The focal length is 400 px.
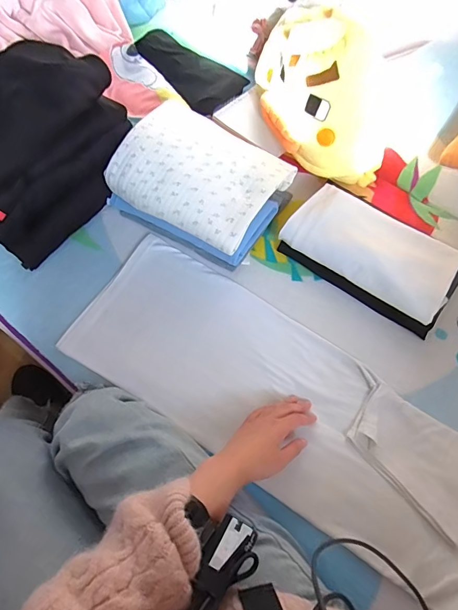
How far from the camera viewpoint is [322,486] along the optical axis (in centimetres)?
52.6

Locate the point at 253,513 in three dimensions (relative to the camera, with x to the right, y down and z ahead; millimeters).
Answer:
(29, 242, 463)

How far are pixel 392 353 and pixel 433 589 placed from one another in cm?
29.9

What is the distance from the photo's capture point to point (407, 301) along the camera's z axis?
605mm

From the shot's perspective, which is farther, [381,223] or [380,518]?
[381,223]

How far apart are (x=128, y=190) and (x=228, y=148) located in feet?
0.584

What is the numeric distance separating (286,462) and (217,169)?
44.0 centimetres

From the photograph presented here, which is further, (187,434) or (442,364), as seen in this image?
(442,364)

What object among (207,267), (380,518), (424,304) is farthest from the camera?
(207,267)

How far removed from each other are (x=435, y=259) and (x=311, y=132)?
0.291m

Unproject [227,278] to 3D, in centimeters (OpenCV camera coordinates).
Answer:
(-0.3, -4.4, 66.1)

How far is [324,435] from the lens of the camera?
55.4cm

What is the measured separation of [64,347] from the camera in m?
0.608

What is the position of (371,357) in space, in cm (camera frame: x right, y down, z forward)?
(21.8, 8.0, 61.2)

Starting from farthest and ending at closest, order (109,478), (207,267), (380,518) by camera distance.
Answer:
1. (207,267)
2. (380,518)
3. (109,478)

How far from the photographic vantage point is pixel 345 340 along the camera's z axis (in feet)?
2.040

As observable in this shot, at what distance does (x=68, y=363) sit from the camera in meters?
0.606

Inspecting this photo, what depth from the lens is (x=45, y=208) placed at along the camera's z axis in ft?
2.038

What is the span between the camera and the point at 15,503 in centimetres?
46.0

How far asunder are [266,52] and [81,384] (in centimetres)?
67.7

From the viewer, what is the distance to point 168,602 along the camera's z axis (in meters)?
0.334

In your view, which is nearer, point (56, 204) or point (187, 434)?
point (187, 434)

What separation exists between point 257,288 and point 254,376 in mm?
148
